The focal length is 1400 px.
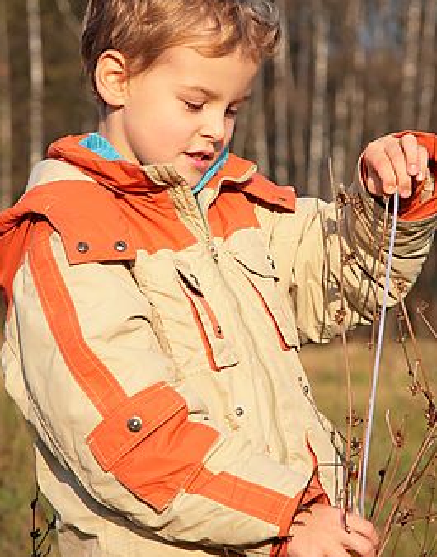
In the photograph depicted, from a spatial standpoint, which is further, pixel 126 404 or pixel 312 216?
pixel 312 216

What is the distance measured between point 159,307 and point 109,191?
0.22 m

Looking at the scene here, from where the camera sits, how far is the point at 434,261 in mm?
23955

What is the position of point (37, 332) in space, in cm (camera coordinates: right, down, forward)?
(-28, 8, 218)

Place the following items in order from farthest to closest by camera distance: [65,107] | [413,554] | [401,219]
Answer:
[65,107], [413,554], [401,219]

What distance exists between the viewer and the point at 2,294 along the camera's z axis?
95.4 inches

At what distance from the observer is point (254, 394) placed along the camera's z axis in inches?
90.1

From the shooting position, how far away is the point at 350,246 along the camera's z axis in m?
2.61

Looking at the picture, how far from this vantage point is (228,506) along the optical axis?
2101 millimetres

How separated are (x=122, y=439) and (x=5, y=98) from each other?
73.2 feet

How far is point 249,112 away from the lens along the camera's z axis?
23.8 m

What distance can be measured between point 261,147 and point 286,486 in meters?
21.9

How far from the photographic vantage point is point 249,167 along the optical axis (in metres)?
2.55

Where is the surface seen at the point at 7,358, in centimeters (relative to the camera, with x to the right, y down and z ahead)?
(-34, 13, 231)

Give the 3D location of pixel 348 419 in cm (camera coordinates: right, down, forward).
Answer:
(21, 23, 229)

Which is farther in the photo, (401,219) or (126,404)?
(401,219)

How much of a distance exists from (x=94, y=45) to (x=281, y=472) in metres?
0.84

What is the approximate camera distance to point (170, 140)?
2.32 meters

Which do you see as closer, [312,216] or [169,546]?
[169,546]

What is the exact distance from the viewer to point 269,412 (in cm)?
231

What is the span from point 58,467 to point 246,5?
83 centimetres

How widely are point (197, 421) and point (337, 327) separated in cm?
53

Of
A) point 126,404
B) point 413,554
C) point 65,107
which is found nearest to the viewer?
point 126,404
